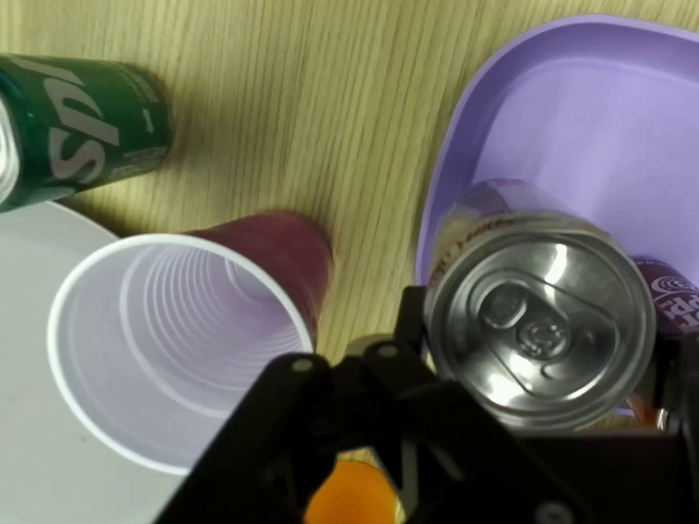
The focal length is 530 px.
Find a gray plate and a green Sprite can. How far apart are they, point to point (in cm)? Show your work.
Gray plate: pixel (36, 474), depth ~ 33.9 cm
Green Sprite can: pixel (58, 118), depth ~ 19.2 cm
Gap across the image ~ 21.8 cm
Depth gap = 33.9 - 19.2 = 14.7 cm
Distance = sqrt(gap across the image**2 + depth gap**2) = sqrt(21.8**2 + 14.7**2) = 26.3 cm
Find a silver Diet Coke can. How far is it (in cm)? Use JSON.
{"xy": [541, 314], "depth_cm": 12.9}
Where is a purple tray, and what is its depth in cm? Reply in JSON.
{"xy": [654, 122], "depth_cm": 26.9}
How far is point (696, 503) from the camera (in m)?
0.073
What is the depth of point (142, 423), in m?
0.195
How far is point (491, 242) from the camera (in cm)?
12.9
